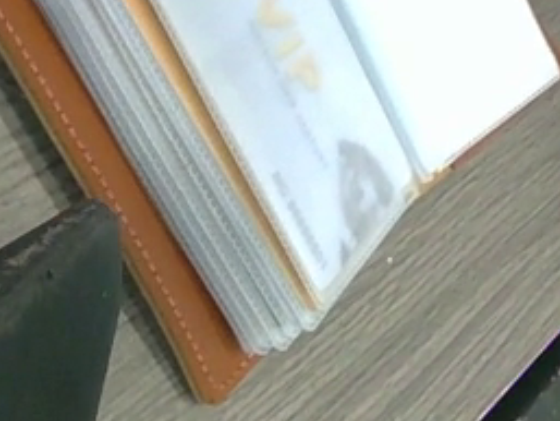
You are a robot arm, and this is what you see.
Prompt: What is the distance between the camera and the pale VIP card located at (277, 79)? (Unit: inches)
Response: Close to 8.2 inches.

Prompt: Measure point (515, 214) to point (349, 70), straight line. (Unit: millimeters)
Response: roughly 92 millimeters

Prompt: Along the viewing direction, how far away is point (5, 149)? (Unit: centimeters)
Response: That's 19.0 centimeters.

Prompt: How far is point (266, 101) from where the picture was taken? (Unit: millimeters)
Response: Point (266, 101) sits about 204 millimeters away.

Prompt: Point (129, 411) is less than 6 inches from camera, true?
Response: No

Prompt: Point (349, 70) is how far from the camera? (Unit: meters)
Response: Looks like 0.231 meters.

